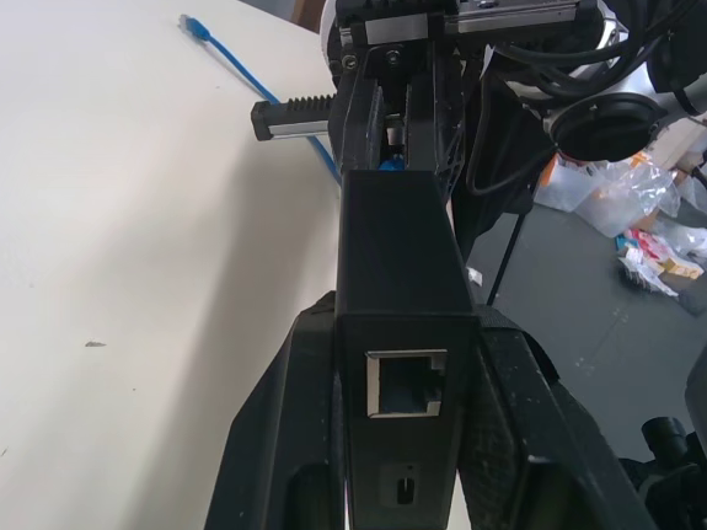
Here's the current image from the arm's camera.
**Question:** Is the empty port seen at x=405, y=383 at less than 6 centimeters from the camera? True or false?
**Answer:** False

**Question:** Guess how far point x=464, y=296 is from the lens. Answer in cm. Tell me briefly.
**Answer:** Roughly 7.2 centimeters from the viewpoint.

**Question:** The empty port seen at x=405, y=383 to point x=385, y=413, how far, in cm? Tell me briefly.
**Answer:** Estimated: 0.6 centimeters.

**Question:** Which is nearer to the camera, would you say: point x=246, y=459 or point x=414, y=514? Tell me briefly.
**Answer:** Going with point x=246, y=459.

**Question:** Distance between point x=101, y=335 and point x=470, y=78 please
Answer in cm. Tell me briefly.
**Answer:** ~16.2 centimeters

**Question:** Range to point x=385, y=413, in cm? Tell me briefly.
**Answer:** Estimated at 7.5 centimeters.

**Question:** depth from camera for point x=470, y=78
Answer in cm. Tell me briefly.
**Answer:** 17.2 centimeters, roughly.

**Question:** camera to point x=339, y=512 distance pls
Answer in cm. Answer in a sentence.
**Answer:** Its depth is about 6.1 centimeters.

